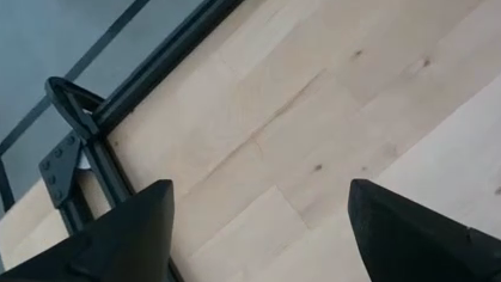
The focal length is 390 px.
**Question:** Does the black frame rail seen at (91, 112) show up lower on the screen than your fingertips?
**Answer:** No.

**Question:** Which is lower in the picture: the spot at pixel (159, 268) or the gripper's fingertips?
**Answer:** The spot at pixel (159, 268) is lower in the picture.

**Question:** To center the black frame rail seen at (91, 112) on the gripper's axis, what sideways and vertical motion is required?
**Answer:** Move 16.1 cm to the left and 6.8 cm down.

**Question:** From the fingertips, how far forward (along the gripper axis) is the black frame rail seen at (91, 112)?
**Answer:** 30.5 cm in the pointing direction.

